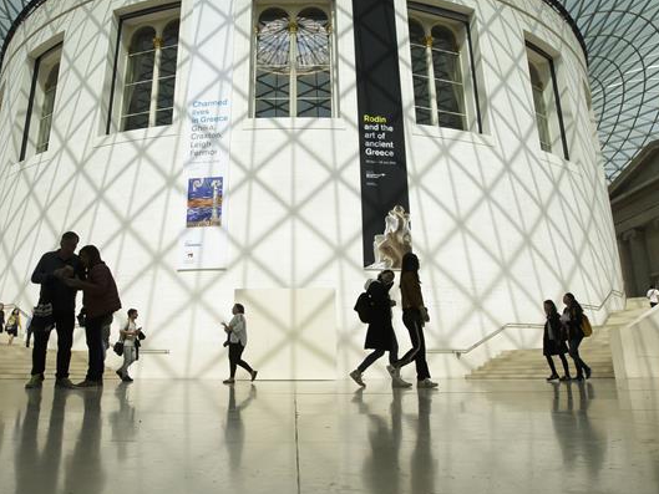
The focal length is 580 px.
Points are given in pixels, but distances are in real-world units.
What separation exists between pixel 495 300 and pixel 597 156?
1263cm

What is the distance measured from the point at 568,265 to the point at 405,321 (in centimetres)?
1537

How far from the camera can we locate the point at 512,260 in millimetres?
21064

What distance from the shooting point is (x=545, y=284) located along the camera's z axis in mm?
21420

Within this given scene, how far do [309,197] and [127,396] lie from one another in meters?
13.3

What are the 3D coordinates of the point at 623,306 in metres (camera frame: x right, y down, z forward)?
(12.10, 2.40, 24.99)

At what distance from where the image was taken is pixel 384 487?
1.94 meters

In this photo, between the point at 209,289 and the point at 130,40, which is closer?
the point at 209,289

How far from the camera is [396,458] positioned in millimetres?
2520

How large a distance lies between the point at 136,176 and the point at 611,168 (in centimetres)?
4511

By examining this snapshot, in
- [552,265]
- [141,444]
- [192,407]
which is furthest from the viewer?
[552,265]

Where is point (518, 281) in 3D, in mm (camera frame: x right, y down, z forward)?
(6590, 1169, 20875)

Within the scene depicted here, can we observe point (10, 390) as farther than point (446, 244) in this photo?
No

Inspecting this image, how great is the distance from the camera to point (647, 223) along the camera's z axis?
48715 mm

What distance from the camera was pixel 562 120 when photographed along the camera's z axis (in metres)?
26.2

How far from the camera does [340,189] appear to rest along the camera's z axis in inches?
780

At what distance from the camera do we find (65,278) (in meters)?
7.44

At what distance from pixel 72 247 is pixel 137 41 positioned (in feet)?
63.0

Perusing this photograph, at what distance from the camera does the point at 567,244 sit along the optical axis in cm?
2299

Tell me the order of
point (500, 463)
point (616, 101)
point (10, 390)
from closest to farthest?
point (500, 463) → point (10, 390) → point (616, 101)

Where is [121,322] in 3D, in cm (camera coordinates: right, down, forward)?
(-687, 248, 1892)

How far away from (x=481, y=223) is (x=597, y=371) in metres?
6.35
